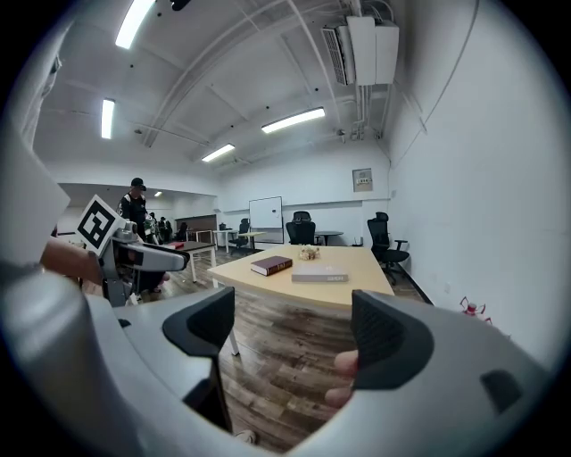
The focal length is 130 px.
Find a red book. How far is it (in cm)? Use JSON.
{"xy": [271, 265], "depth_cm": 73.8}
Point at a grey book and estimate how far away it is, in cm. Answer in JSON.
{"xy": [319, 277], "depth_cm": 60.4}
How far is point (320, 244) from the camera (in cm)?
242.8
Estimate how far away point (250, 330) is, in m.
1.07
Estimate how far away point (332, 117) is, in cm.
236.0
